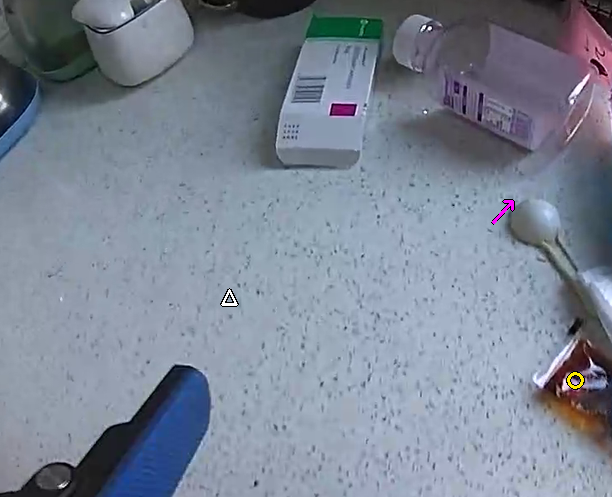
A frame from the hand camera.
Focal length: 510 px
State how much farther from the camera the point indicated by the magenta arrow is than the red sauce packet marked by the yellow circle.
6.3 centimetres

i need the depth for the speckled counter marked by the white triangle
28.0 centimetres

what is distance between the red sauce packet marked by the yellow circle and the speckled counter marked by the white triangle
18.4 centimetres

